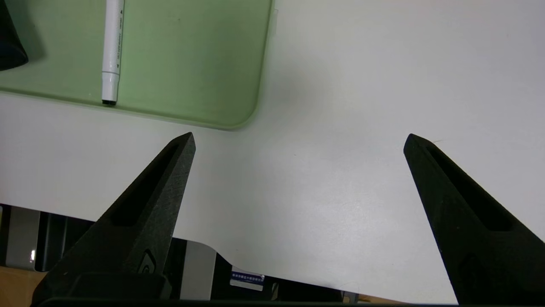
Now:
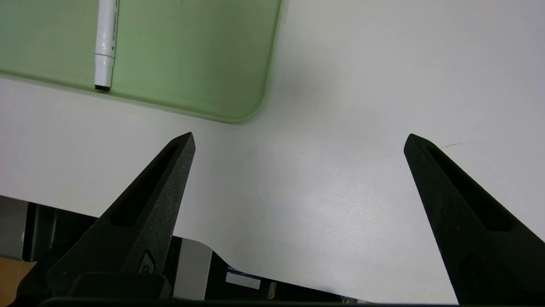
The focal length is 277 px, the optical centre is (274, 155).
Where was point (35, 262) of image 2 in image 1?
[46, 271]
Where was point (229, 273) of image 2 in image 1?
[233, 277]
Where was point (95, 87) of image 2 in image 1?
[102, 101]
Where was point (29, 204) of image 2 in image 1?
[41, 215]
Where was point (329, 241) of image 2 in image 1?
[325, 238]
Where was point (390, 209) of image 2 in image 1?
[381, 205]
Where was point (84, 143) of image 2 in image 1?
[92, 154]
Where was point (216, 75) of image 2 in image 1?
[213, 86]
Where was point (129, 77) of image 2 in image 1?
[133, 91]
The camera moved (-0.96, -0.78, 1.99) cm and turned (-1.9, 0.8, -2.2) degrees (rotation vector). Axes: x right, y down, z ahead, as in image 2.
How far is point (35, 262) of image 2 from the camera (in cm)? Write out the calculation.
Match in image 1: (46, 271)
Lens distortion: small
Without the rotation = (46, 271) rotated by (1.9, -0.8, 2.2) degrees = (38, 253)
Parallax in y = 253 - 262 = -9 px, too small to triangulate
Depth by eye ~ 45.6 cm
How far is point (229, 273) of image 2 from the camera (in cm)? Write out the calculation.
Match in image 1: (233, 277)
Lens distortion: small
Without the rotation = (233, 277) rotated by (1.9, -0.8, 2.2) degrees = (225, 265)
Parallax in y = 265 - 273 = -8 px, too small to triangulate
Depth by eye ~ 41.2 cm
